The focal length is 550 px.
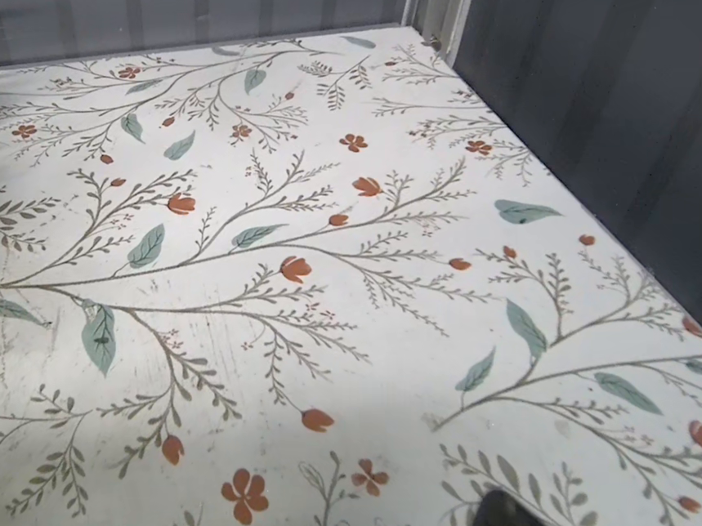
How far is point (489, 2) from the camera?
0.467 meters

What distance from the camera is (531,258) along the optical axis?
0.305m

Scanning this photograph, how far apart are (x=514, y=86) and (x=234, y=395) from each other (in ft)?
1.111

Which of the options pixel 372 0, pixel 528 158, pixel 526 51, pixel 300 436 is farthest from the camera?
pixel 372 0

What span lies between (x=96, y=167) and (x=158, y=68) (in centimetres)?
11.1

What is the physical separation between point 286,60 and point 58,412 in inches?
11.52

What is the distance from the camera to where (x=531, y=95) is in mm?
443

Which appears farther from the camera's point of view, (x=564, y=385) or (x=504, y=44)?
(x=504, y=44)

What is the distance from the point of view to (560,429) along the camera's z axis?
0.803ft

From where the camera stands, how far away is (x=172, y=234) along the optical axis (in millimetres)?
270

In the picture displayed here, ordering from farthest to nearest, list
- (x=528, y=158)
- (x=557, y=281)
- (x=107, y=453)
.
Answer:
(x=528, y=158) → (x=557, y=281) → (x=107, y=453)

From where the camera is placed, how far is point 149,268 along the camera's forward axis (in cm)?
25.3

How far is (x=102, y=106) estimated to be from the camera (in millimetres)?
333

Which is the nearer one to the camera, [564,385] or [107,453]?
[107,453]

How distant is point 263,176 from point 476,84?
0.857 feet

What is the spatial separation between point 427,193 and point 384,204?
0.028 metres

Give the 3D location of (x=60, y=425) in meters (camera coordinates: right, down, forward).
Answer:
(-0.112, 0.059, 0.197)

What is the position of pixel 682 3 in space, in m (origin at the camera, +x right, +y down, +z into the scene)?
(0.165, -0.128, 0.331)

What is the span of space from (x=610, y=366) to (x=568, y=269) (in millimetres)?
51

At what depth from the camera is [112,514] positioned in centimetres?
18.2

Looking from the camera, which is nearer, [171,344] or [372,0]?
[171,344]

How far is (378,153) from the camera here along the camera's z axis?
343 mm

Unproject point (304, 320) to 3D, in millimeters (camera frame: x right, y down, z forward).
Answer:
(-23, 23, 252)
